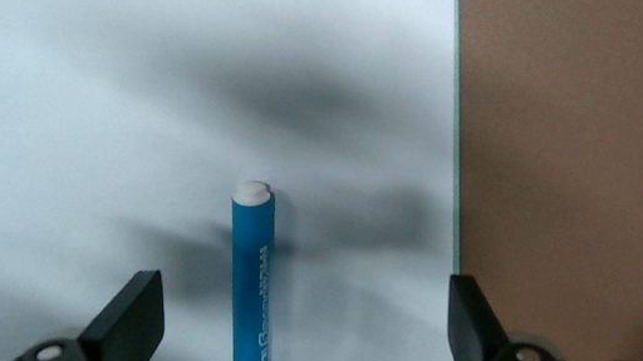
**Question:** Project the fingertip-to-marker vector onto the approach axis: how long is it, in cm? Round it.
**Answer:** 3 centimetres

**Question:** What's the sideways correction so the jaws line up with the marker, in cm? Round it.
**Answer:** left 3 centimetres

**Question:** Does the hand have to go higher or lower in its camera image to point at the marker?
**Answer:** down

